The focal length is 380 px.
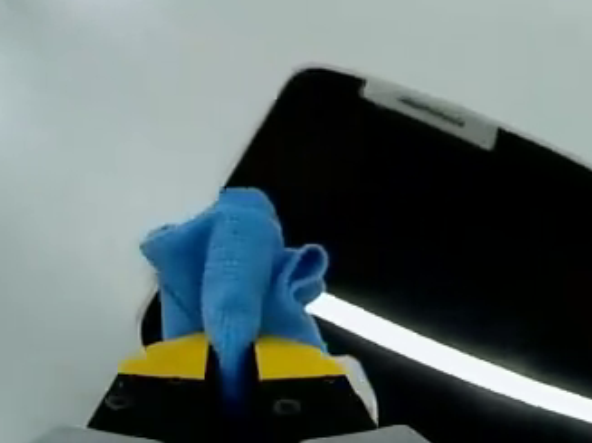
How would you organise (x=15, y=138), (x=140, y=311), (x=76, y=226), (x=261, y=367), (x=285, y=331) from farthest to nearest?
(x=15, y=138) → (x=76, y=226) → (x=140, y=311) → (x=285, y=331) → (x=261, y=367)

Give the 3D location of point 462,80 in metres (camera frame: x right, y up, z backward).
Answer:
(0.092, 0.070, -0.181)

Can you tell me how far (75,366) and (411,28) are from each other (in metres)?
0.247

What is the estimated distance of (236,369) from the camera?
96 mm

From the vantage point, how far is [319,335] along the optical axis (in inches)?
4.84

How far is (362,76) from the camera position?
0.180 meters

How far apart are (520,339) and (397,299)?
56 mm

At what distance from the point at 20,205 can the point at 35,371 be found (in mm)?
93

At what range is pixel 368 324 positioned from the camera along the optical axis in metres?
0.135

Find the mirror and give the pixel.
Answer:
(480, 266)

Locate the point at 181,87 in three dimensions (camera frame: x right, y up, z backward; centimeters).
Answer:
(-6.1, 7.2, -19.1)

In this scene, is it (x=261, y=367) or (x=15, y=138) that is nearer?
(x=261, y=367)

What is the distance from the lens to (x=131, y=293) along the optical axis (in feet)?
0.481

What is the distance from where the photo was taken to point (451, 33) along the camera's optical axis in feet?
0.642

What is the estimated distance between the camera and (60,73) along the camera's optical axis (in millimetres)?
208

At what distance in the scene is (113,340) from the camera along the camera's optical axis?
0.138 metres

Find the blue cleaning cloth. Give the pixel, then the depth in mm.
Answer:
(232, 266), 110 mm

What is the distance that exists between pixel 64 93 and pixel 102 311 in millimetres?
148

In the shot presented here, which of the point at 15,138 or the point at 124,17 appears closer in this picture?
the point at 15,138
